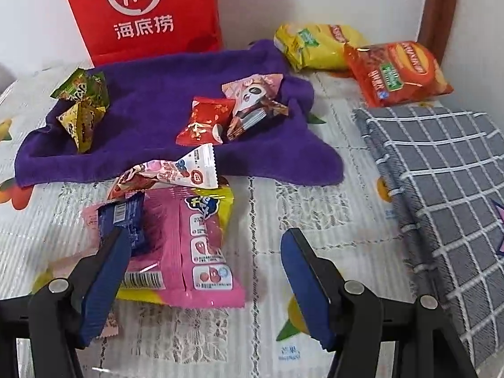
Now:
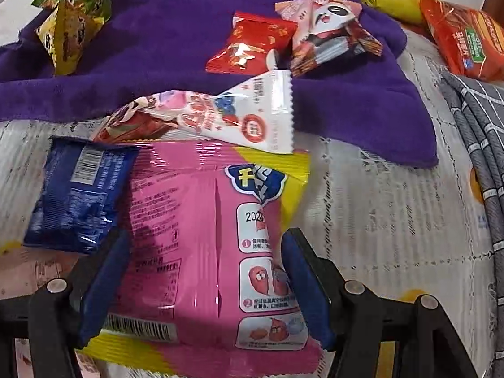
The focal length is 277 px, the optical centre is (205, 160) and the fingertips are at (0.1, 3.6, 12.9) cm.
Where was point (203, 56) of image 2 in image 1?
[174, 133]
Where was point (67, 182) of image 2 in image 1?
[112, 223]
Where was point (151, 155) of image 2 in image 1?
[145, 196]
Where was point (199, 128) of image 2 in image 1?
[169, 180]
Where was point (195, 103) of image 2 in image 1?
[166, 166]
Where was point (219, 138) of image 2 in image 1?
[180, 184]
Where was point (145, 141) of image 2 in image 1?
[142, 190]
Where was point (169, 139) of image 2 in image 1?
[156, 188]
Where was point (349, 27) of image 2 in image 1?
[263, 101]
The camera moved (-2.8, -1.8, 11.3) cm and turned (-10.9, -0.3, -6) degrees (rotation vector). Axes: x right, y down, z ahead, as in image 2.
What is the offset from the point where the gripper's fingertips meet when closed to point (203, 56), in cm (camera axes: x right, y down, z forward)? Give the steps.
Same point in image 1: (174, 133)
Lens distortion: small
With the camera's turn undone = (174, 133) rotated by (10.9, 0.3, 6) degrees = (180, 75)
Parallax in x = 180 − 203 = -23 px
Pixels from centre = 180 − 205 = -25 px
Depth = (focal length × move right − pixels from centre × move ahead) / parallax = (277 × (-2.8) − (-25) × 11.3) / (-23) = (-775.6 − (-282.5)) / (-23) = -493.1 / (-23) = 21.4 cm
Right of the camera ≈ -0.2 cm
Down from the camera ≈ -8.5 cm
From the fingertips = (right, down, depth) − fingertips = (-0.2, -8.5, 21.4) − (0.1, 3.6, 12.9) = (-0.3, -12.1, 8.5) cm
Is that point where the fingertips would close? no
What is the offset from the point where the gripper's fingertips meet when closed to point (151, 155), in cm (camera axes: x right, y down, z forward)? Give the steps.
Same point in image 1: (145, 196)
Lens distortion: too large to triangulate
Depth ≈ 13.6 cm
Right of the camera = (x − centre x) × depth / focal length = (151 − 205) × 13.6 / 277 = -2.7 cm
Down from the camera = (y − centre y) × depth / focal length = (155 − 160) × 13.6 / 277 = -0.2 cm
From the fingertips = (right, down, depth) − fingertips = (-2.7, -0.2, 13.6) − (0.1, 3.6, 12.9) = (-2.8, -3.8, 0.7) cm
Is that point where the fingertips would close? no
